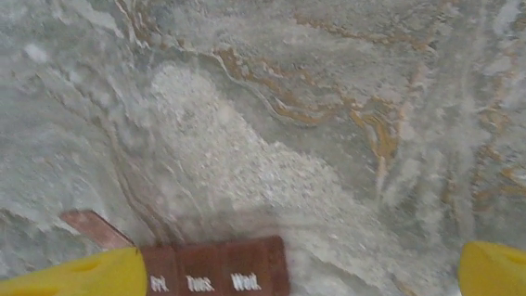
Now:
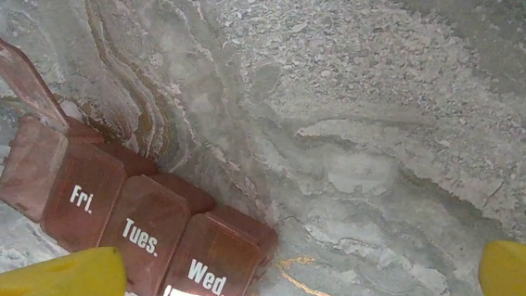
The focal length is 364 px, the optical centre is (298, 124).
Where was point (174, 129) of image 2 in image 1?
[177, 245]
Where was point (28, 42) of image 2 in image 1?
[85, 197]
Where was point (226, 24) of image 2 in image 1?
[196, 173]
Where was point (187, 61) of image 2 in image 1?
[178, 200]
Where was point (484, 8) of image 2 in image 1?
[341, 145]
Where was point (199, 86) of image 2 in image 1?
[187, 215]
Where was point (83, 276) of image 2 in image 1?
on the gripper
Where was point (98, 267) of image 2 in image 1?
on the gripper
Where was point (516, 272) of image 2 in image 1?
on the gripper
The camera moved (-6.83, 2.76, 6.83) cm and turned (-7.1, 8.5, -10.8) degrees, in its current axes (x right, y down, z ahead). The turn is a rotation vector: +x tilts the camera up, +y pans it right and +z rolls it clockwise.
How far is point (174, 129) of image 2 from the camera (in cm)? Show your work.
In image 1: (177, 245)
Lens distortion: small
Corrected for the turn = (177, 245) rotated by (7.1, -8.5, 10.8) degrees = (101, 173)
Shift in x = 101 - 174 = -73 px
Pixels from centre = 101 - 298 = -197 px
Depth = (focal length · move right - pixels from centre · move ahead) / shift = (364 · (-6.83) - (-197) · 6.83) / (-73) = (-2486.12 - (-1345.51)) / (-73) = -1140.61 / (-73) = 15.6 cm
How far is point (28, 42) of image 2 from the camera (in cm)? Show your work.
In image 1: (85, 197)
Lens distortion: small
Corrected for the turn = (85, 197) rotated by (7.1, -8.5, 10.8) degrees = (1, 106)
Shift in y = 106 - 42 = 64 px
Pixels from centre = 106 - 124 = -18 px
Depth = (focal length · move down - pixels from centre · move ahead) / shift = (364 · 2.76 - (-18) · 6.83) / 64 = (1004.64 - (-122.94)) / 64 = 1127.58 / 64 = 17.6 cm
